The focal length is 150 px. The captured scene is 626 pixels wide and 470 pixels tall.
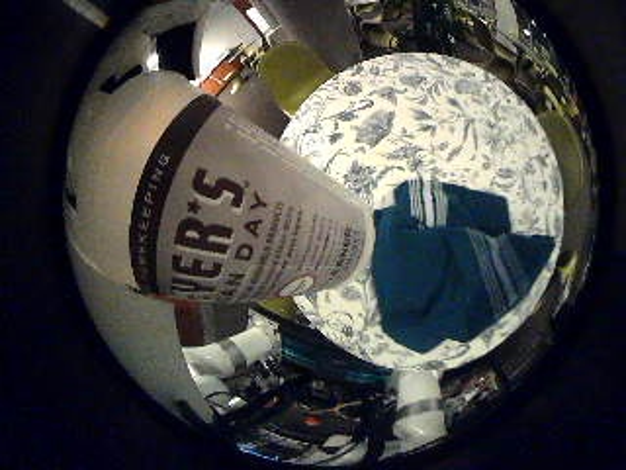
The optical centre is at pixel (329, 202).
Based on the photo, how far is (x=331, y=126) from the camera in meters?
0.38

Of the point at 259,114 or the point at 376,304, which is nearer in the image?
the point at 376,304

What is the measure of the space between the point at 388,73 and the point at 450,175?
391 mm

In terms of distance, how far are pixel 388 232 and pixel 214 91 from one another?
5.59 m

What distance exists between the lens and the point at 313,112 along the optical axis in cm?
41.7

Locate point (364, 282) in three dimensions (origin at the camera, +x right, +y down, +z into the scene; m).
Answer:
(0.063, 0.162, 0.248)

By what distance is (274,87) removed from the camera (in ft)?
2.69

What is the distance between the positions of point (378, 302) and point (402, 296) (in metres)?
0.05

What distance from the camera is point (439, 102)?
0.29 meters

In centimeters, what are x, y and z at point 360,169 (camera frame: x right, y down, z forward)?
(6.5, -5.8, 31.5)

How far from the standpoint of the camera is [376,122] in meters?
0.34

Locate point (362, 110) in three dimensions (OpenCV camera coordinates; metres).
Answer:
(0.086, -0.231, 0.360)

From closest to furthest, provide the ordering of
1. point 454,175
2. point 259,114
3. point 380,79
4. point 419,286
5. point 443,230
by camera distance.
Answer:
point 419,286 < point 443,230 < point 454,175 < point 380,79 < point 259,114

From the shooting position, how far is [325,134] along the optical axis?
375 millimetres

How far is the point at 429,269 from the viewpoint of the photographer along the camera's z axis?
0.623ft

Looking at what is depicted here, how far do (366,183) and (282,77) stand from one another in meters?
1.01

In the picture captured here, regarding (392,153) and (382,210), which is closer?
(382,210)

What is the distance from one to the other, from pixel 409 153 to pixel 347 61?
0.82m

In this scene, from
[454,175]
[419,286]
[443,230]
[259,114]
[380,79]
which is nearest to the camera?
[419,286]

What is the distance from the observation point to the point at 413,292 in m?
0.19

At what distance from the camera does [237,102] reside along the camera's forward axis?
2.83 metres

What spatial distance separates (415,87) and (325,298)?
0.59 m

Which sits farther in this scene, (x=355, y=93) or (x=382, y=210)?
(x=355, y=93)
